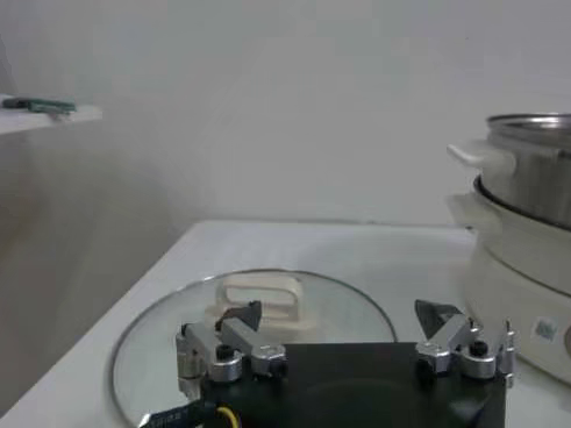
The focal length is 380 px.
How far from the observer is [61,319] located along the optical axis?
0.890m

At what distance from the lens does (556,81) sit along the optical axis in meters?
0.584

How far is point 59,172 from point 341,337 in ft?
2.105

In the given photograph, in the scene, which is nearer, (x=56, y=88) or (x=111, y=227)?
(x=56, y=88)

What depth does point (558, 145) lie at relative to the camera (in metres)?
0.276

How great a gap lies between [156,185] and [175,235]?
0.105m

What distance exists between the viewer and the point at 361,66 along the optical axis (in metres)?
0.622

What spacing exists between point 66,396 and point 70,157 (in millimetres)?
528

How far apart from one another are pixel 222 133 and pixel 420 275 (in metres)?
0.415

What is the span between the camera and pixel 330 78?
2.084 feet

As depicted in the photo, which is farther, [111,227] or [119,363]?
[111,227]

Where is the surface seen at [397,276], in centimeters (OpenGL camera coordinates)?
(15.7, -8.7, -52.2)

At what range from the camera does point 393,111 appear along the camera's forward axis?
63.8 centimetres

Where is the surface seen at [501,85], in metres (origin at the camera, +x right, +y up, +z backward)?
(0.357, 0.212, -0.598)

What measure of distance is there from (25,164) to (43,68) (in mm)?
189

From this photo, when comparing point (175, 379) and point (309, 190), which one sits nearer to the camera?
point (175, 379)

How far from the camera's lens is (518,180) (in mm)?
315

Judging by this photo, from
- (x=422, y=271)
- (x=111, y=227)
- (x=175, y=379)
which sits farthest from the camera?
(x=111, y=227)

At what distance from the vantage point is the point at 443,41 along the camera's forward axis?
0.589m

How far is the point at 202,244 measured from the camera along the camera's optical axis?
636 mm

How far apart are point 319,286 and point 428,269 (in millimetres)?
169

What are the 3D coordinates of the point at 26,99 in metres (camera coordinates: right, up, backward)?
(-0.349, 0.155, -0.548)

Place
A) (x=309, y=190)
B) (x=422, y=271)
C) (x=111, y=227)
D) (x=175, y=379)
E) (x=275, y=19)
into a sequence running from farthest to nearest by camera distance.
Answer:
(x=111, y=227) → (x=309, y=190) → (x=275, y=19) → (x=422, y=271) → (x=175, y=379)
